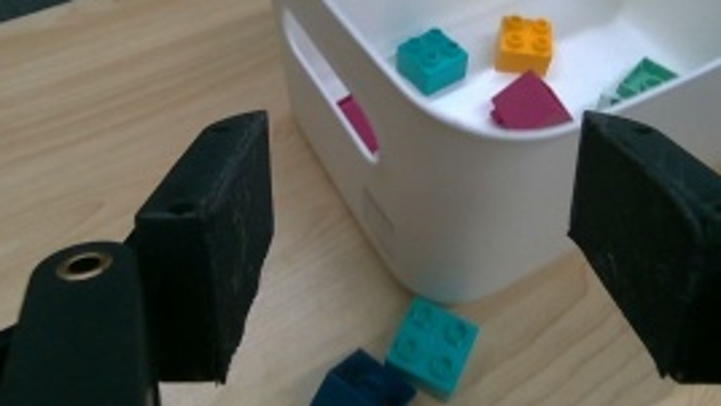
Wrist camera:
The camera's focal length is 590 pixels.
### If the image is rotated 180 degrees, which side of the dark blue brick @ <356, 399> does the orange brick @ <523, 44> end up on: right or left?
Left

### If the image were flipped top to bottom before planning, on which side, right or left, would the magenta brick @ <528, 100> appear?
Right

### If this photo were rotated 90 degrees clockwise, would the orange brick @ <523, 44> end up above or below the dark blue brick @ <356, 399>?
Below

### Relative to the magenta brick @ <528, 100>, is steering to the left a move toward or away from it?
Away from

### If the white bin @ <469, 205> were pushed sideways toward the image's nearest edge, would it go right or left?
Right

